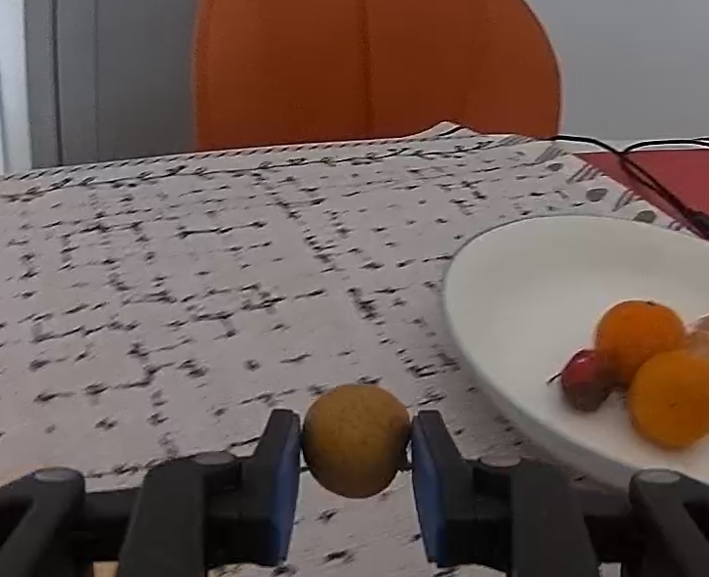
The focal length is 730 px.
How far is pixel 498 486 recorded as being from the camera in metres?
0.103

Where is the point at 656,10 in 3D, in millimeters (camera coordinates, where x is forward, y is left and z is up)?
(1026, -482, 438)

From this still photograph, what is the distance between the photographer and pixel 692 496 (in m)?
0.088

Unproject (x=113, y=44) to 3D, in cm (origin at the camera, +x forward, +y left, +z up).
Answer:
(155.0, 55.8, 55.8)

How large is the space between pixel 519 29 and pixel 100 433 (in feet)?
2.506

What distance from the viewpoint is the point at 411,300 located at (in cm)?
36.7

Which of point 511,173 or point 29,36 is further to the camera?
point 29,36

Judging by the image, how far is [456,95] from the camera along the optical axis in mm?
878

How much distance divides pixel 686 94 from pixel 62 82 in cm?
131.2

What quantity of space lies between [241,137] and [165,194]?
26.1 centimetres

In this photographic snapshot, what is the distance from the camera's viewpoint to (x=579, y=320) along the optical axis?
34.9 cm

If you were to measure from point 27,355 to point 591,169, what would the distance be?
41.5 cm

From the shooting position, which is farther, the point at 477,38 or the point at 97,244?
the point at 477,38

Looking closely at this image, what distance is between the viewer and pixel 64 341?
0.303 meters

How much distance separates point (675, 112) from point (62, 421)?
104.6cm

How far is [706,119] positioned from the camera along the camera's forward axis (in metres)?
0.988

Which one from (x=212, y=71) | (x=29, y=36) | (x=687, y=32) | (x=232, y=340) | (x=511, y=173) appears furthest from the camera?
(x=29, y=36)

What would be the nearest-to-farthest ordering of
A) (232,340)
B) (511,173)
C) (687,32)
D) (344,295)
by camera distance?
1. (232,340)
2. (344,295)
3. (511,173)
4. (687,32)

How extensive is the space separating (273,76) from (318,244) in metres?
0.382

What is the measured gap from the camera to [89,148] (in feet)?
5.386

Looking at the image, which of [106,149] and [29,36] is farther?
[106,149]

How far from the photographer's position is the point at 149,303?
338 mm

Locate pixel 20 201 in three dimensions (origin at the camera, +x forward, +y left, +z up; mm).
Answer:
(421, 209, 53)
